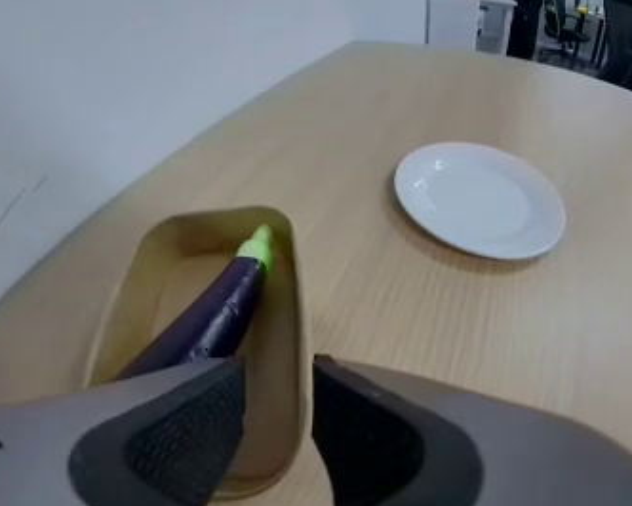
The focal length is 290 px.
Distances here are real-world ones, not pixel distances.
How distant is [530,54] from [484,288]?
3353 mm

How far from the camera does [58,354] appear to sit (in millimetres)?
176

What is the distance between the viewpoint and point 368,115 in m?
0.358

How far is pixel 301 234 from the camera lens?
234mm

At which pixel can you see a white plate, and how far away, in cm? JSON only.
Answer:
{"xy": [482, 198], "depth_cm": 23.1}

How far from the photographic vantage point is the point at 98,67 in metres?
0.222

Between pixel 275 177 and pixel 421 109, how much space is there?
235 mm

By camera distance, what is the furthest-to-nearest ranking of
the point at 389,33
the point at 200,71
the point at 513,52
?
1. the point at 513,52
2. the point at 389,33
3. the point at 200,71

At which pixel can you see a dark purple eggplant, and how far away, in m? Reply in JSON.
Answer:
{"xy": [214, 314], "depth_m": 0.139}

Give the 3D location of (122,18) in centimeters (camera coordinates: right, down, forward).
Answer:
(-21.5, -26.2, 21.6)

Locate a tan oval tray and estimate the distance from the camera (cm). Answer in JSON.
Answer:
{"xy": [288, 352], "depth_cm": 17.1}

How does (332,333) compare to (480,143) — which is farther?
(480,143)

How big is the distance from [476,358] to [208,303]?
0.155 metres

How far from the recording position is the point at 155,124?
31.6cm

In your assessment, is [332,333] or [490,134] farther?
[490,134]

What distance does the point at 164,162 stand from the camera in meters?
0.339

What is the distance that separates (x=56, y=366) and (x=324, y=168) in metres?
0.303

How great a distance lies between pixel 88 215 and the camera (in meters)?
0.283

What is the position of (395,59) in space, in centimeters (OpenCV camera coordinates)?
(17.8, -40.3, 52.3)

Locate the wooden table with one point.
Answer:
(627,333)

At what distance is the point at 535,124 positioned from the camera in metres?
0.315
